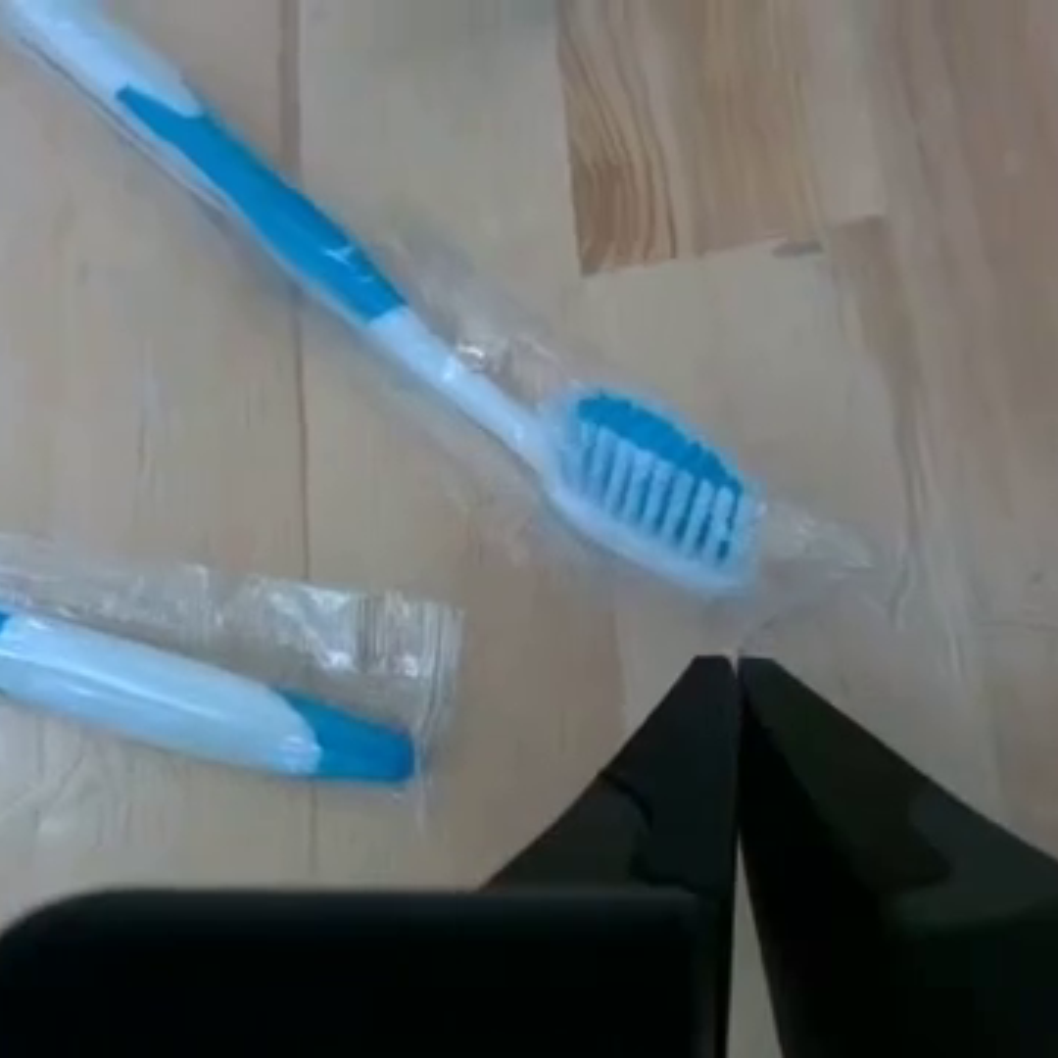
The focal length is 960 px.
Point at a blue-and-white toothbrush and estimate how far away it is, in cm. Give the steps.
Pixel: (145, 692)
Edge pixels: (43, 707), (69, 623)
Apparent span = √((69 − 43)² + (707 − 623)²) = 88 px
True span ≈ 1.2 cm
Distance = focal length × true span ÷ apparent span = 960 × 1.2 ÷ 88 = 13.1 cm
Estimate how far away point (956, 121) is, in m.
0.13
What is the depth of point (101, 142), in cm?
16.0
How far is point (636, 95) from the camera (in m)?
0.14
